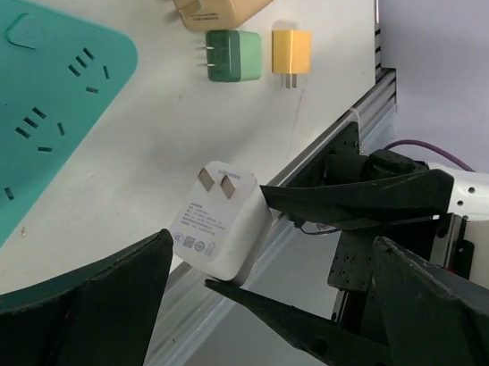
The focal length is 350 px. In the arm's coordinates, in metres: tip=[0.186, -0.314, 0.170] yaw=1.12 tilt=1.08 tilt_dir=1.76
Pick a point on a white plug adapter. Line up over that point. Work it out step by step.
White plug adapter: pixel (223, 222)
Where the gripper would land: (185, 215)
Error right in the image ≈ 0.009 m
Error up in the image ≈ -0.003 m
Image right, in the arm's axes = (cos(yaw), sin(yaw)) = (cos(1.12), sin(1.12)) = (0.436, 0.900)
Image up, in the arm's axes = (-sin(yaw), cos(yaw)) = (-0.900, 0.436)
Move = error right × image right + error up × image up = 0.009 × (0.436, 0.900) + (-0.003) × (-0.900, 0.436) = (0.007, 0.007) m
Goal = tip + move = (0.186, -0.314) + (0.007, 0.007) = (0.193, -0.307) m
Length of the move = √(0.007² + 0.007²) = 0.010 m
Lined up to begin with (within 0.02 m)? 0.010 < 0.02, so yes
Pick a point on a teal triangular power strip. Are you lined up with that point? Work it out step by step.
Teal triangular power strip: pixel (66, 64)
Where the gripper would land: (185, 215)
Error right in the image ≈ -0.013 m
Error up in the image ≈ 0.073 m
Image right, in the arm's axes = (cos(yaw), sin(yaw)) = (cos(1.12), sin(1.12)) = (0.436, 0.900)
Image up, in the arm's axes = (-sin(yaw), cos(yaw)) = (-0.900, 0.436)
Move = error right × image right + error up × image up = -0.013 × (0.436, 0.900) + 0.073 × (-0.900, 0.436) = (-0.071, 0.020) m
Goal = tip + move = (0.186, -0.314) + (-0.071, 0.020) = (0.115, -0.294) m
Length of the move = √((-0.071)² + 0.020²) = 0.074 m
Lined up (within 0.02 m)? 0.074 ≥ 0.02, so no
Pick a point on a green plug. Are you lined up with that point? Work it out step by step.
Green plug: pixel (233, 50)
Where the gripper would land: (185, 215)
Error right in the image ≈ 0.123 m
Error up in the image ≈ 0.088 m
Image right, in the arm's axes = (cos(yaw), sin(yaw)) = (cos(1.12), sin(1.12)) = (0.436, 0.900)
Image up, in the arm's axes = (-sin(yaw), cos(yaw)) = (-0.900, 0.436)
Move = error right × image right + error up × image up = 0.123 × (0.436, 0.900) + 0.088 × (-0.900, 0.436) = (-0.026, 0.149) m
Goal = tip + move = (0.186, -0.314) + (-0.026, 0.149) = (0.160, -0.165) m
Length of the move = √((-0.026)² + 0.149²) = 0.151 m
Lined up (within 0.02 m)? 0.151 ≥ 0.02, so no
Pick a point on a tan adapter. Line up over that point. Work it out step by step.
Tan adapter: pixel (209, 6)
Where the gripper would land: (185, 215)
Error right in the image ≈ 0.088 m
Error up in the image ≈ 0.115 m
Image right, in the arm's axes = (cos(yaw), sin(yaw)) = (cos(1.12), sin(1.12)) = (0.436, 0.900)
Image up, in the arm's axes = (-sin(yaw), cos(yaw)) = (-0.900, 0.436)
Move = error right × image right + error up × image up = 0.088 × (0.436, 0.900) + 0.115 × (-0.900, 0.436) = (-0.065, 0.129) m
Goal = tip + move = (0.186, -0.314) + (-0.065, 0.129) = (0.121, -0.185) m
Length of the move = √((-0.065)² + 0.129²) = 0.144 m
Lined up to begin with (within 0.02 m)? 0.144 ≥ 0.02, so no
